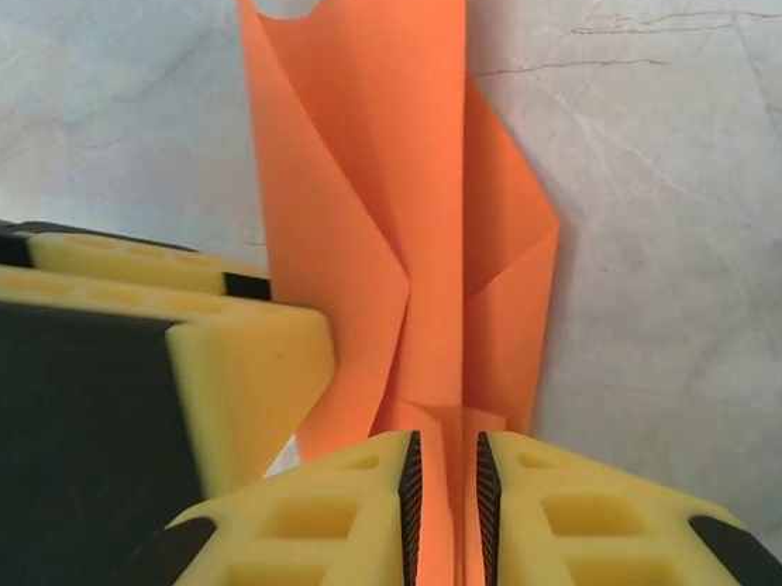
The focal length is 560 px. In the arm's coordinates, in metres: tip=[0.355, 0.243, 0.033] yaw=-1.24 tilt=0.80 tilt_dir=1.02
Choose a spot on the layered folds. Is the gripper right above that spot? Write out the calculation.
Layered folds: at (405, 193)
Spot straight below the gripper: (507, 437)
Gap right in the image ≈ -0.017 m
Gap up in the image ≈ 0.050 m
Image right, in the arm's axes = (cos(yaw), sin(yaw)) = (cos(-1.24), sin(-1.24)) = (0.325, -0.946)
Image up, in the arm's axes = (-sin(yaw), cos(yaw)) = (0.946, 0.325)
Move = gap right × image right + gap up × image up = -0.017 × (0.325, -0.946) + 0.050 × (0.946, 0.325) = (0.042, 0.032) m
Target = tip + move = (0.355, 0.243) + (0.042, 0.032) = (0.397, 0.275) m
Length of the move = √(0.042² + 0.032²) = 0.053 m
Lined up (within 0.02 m)? 0.053 ≥ 0.02, so no
